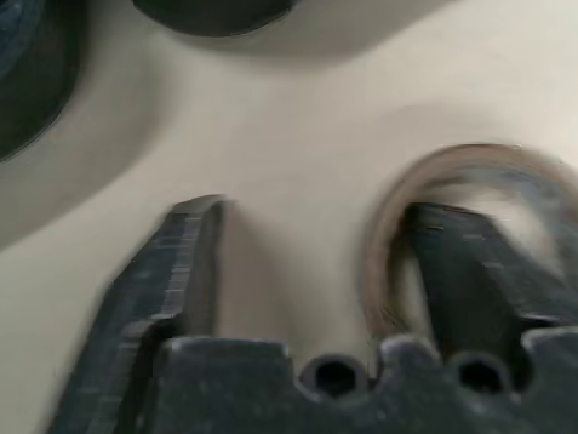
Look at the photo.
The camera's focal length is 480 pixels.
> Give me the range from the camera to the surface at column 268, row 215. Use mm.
106mm from the camera.
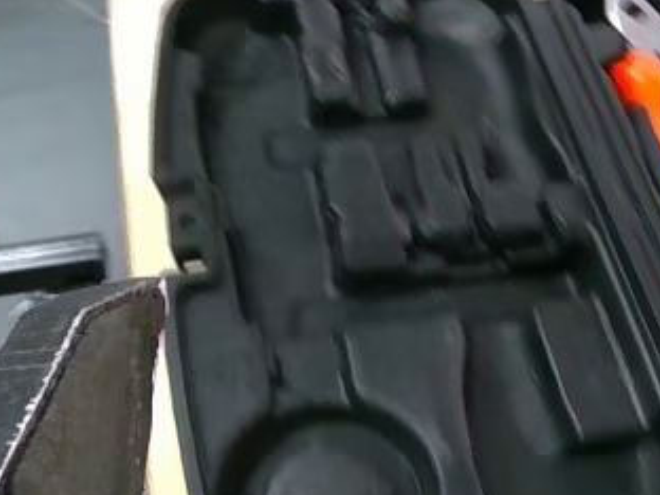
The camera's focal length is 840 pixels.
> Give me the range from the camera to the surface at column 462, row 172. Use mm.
284mm from the camera.
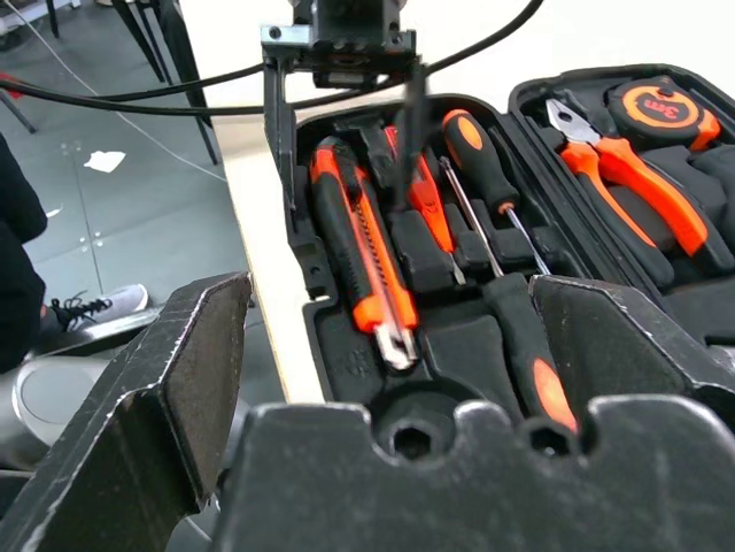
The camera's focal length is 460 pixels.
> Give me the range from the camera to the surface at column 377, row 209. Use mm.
247mm from the camera.
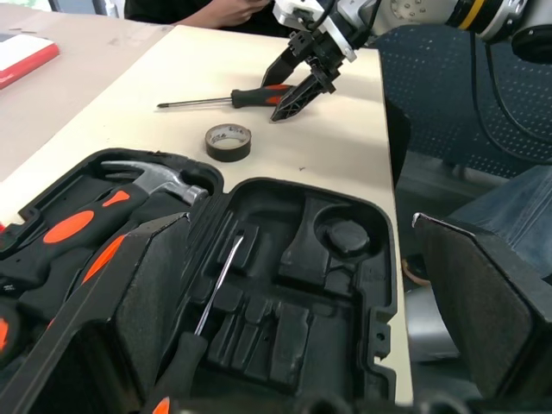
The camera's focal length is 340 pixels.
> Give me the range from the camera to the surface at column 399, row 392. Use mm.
208mm from the camera.
